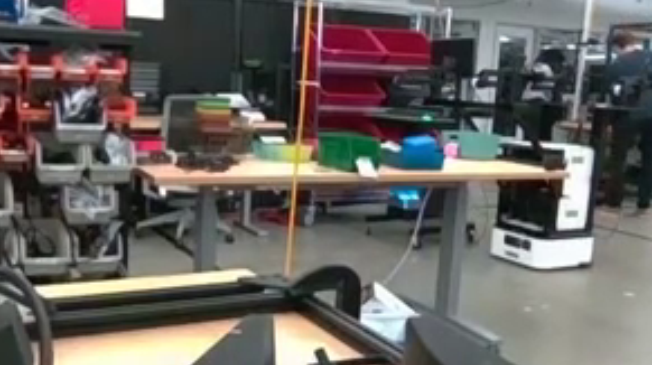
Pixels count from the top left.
Seen from the camera, the spot at pixel (395, 202) lies at a depth of 5.22 m.
In this image, the depth of the spot at pixel (594, 122) is roughly 4.83 m.
From the lens, the spot at pixel (516, 225) is about 4.75 m away.
Measured from the camera, the farther of the spot at pixel (128, 341) and the spot at pixel (570, 220) is the spot at pixel (570, 220).
